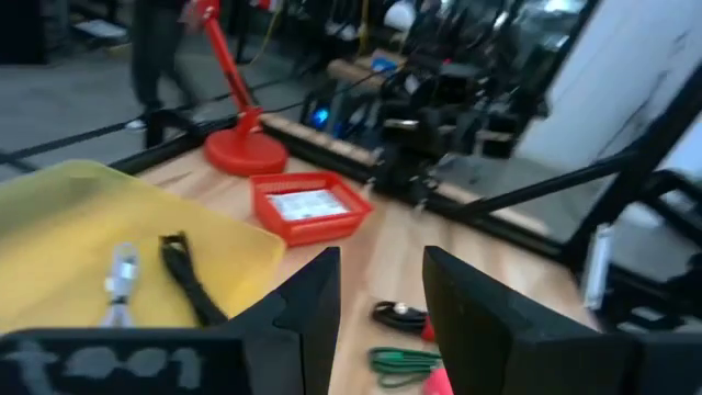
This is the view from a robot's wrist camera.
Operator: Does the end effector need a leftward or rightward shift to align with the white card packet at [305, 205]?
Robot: left
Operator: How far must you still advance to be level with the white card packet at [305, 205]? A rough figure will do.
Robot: 38 cm
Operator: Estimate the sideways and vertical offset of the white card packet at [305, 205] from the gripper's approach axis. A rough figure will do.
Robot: 8 cm to the left, 13 cm down
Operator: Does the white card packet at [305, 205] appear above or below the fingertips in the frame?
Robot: above
